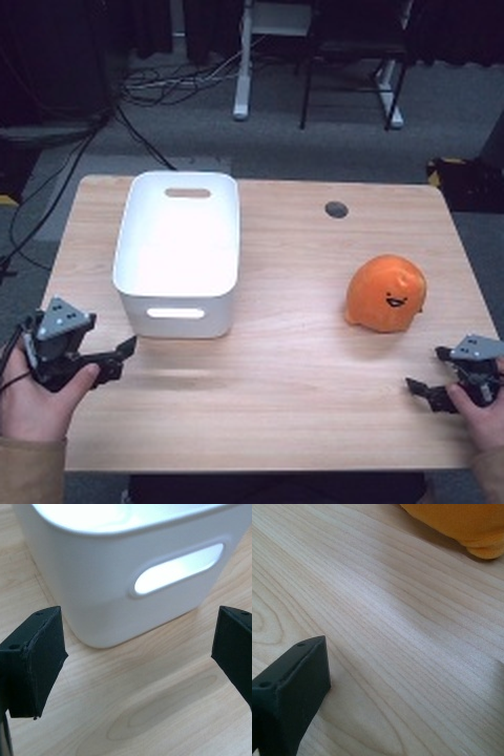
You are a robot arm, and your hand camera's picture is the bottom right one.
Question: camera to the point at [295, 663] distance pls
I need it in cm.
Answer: Roughly 7 cm.

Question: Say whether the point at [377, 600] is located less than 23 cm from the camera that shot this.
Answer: Yes.

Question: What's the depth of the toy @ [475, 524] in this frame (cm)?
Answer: Roughly 11 cm.

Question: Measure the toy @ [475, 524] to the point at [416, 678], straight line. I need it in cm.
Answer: Roughly 8 cm.

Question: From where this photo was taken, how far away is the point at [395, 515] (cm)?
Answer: Roughly 16 cm.

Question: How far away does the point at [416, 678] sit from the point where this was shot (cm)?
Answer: Roughly 10 cm.

